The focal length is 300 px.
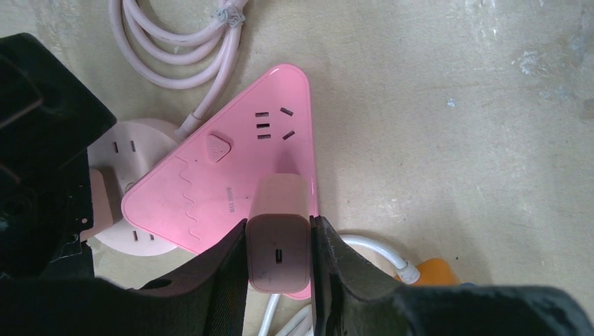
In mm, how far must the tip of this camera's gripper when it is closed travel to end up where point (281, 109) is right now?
63

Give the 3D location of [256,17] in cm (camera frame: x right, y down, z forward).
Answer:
(-3.0, -10.0, 19.6)

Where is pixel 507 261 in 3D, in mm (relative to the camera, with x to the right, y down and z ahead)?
(142, 63, 206)

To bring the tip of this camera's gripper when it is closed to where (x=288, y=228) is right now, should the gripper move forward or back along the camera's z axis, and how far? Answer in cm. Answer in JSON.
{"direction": "back", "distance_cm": 2.6}

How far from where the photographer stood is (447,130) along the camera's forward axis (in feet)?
0.628

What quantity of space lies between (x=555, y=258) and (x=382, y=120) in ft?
0.487

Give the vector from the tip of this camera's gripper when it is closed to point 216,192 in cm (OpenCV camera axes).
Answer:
(-4.3, -1.1, 3.3)

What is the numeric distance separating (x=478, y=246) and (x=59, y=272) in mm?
260

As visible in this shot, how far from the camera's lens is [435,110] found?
190mm

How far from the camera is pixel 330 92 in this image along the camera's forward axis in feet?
0.655

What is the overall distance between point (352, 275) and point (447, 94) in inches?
6.02

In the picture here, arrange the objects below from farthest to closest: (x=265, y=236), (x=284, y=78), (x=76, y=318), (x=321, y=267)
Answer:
(x=284, y=78) > (x=265, y=236) > (x=321, y=267) > (x=76, y=318)

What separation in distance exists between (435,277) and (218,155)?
6.36 inches

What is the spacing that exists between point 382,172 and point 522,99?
0.093 metres

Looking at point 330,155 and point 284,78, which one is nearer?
point 284,78

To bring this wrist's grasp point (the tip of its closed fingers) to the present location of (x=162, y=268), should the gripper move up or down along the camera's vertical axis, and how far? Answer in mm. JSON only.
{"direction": "down", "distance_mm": 65}

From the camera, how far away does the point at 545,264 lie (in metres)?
0.201

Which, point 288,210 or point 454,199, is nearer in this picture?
point 288,210

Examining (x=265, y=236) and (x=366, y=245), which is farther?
(x=366, y=245)

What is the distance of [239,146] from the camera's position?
0.176m

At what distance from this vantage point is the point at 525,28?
6.61 inches

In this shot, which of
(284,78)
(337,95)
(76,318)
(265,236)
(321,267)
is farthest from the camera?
(337,95)

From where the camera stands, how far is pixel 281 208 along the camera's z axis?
0.412 feet

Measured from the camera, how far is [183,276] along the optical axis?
0.077m

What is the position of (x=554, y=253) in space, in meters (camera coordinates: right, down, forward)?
(0.168, 0.055, 0.198)

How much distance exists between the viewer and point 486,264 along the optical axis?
8.24 inches

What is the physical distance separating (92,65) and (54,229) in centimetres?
14.2
